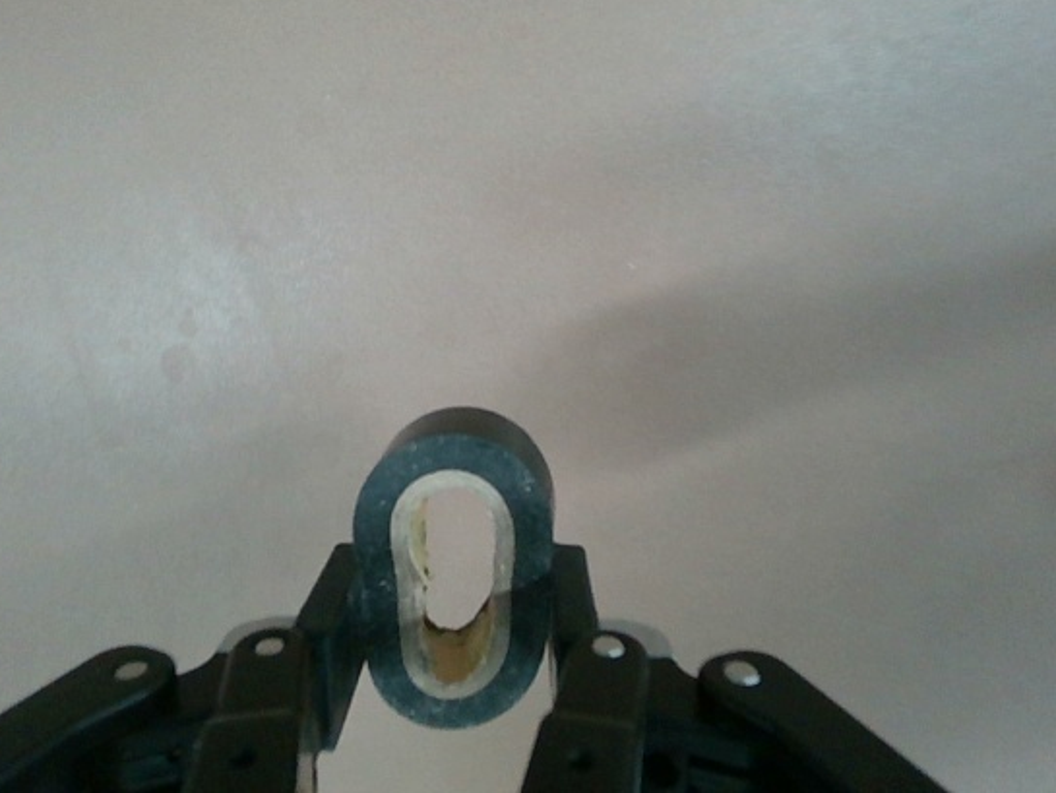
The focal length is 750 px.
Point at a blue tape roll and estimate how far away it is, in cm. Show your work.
Pixel: (444, 677)
Edge pixels: (453, 410), (453, 726)
Apparent size = 726 - 410 = 316 px
True size ≈ 6.2 cm
Distance from the camera = focal length * true size / apparent size = 750 * 6.2 / 316 = 14.7 cm
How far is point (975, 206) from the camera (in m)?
0.268
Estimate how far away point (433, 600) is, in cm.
28.9
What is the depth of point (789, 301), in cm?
27.3
